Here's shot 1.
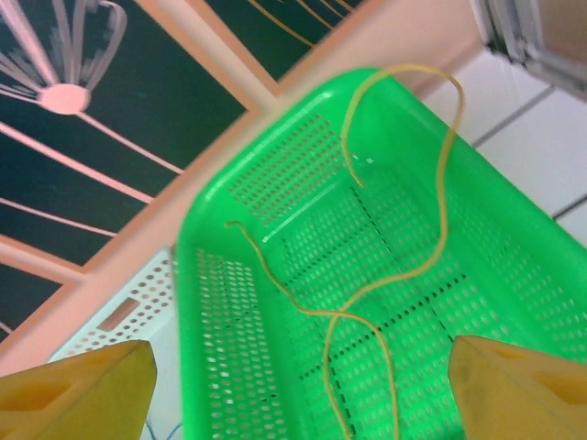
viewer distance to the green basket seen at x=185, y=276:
35 centimeters.
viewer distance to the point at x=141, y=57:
34 centimeters.
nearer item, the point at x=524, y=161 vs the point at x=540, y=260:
The point at x=540, y=260.
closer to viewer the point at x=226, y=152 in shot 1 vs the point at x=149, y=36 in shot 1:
The point at x=149, y=36 in shot 1.
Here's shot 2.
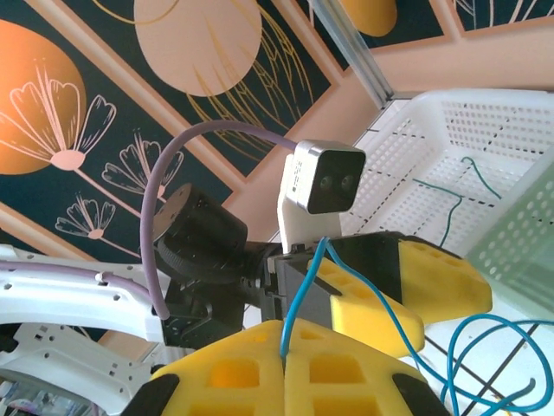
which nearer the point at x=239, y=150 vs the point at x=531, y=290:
The point at x=531, y=290.
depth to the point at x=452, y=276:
20 centimeters.
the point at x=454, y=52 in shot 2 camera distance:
62 centimeters.
